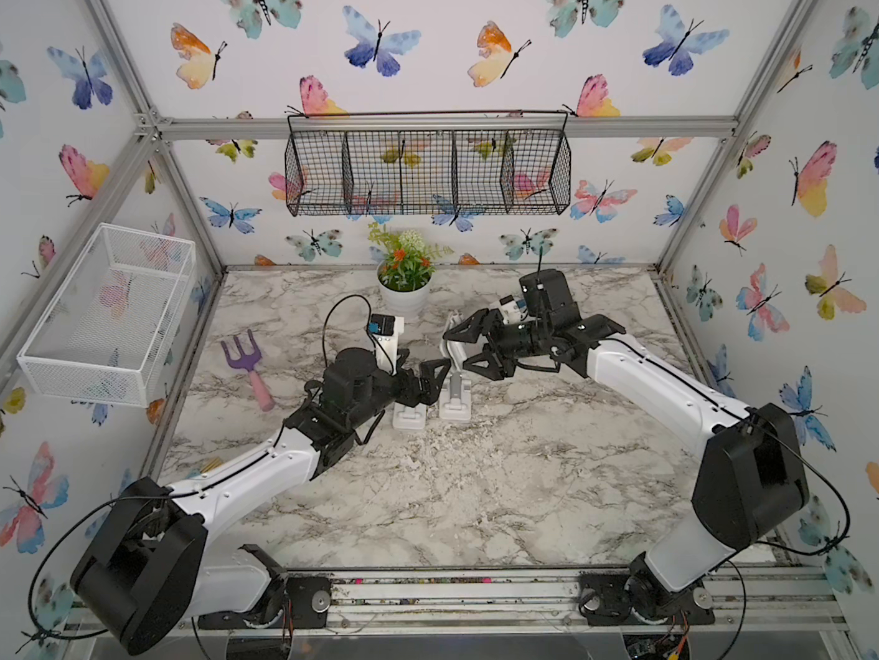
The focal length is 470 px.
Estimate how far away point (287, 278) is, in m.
1.222
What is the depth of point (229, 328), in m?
1.114
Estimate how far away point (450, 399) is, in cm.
96.3
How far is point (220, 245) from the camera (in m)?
1.215
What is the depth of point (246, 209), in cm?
113.7
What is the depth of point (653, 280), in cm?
122.9
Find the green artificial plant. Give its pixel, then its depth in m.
(409, 267), 0.983 m
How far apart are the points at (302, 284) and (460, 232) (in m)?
0.428
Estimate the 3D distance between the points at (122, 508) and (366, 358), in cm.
31.6
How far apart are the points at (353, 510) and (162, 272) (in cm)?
54.7
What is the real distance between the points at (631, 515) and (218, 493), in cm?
71.8
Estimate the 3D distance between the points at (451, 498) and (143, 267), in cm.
68.8
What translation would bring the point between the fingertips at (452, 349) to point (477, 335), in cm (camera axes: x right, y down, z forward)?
3.6, -2.7, -7.0
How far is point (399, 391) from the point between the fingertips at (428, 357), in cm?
10.8
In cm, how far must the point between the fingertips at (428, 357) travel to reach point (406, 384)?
10.9
